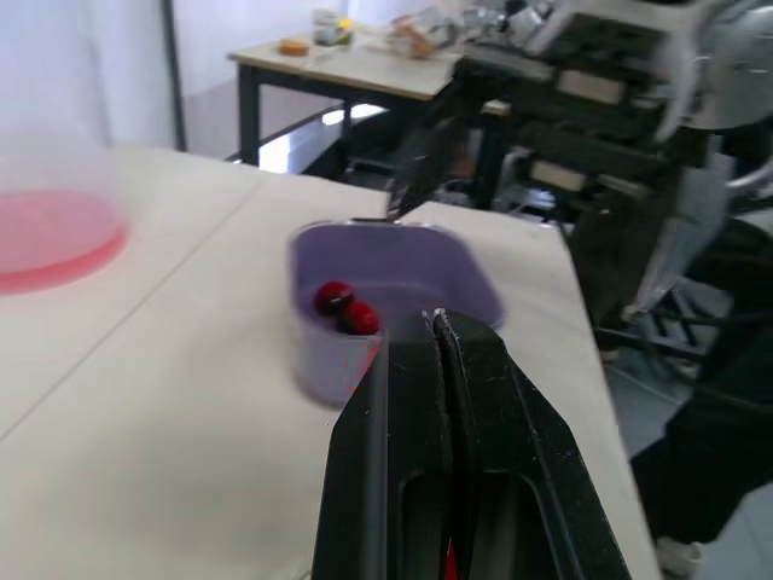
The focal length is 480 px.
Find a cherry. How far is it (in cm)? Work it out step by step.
Position in the image: (333, 296)
Endpoints: (319, 312), (346, 284)
Size in pixels = √((346 - 319)² + (312 - 284)²) = 39 px
Real size ≈ 3.0 cm
Depth = focal length × real size / size in pixels = 480 × 3.0 / 39 = 36.9 cm
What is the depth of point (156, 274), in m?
0.429
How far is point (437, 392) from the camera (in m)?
0.066
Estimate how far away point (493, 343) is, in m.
0.075
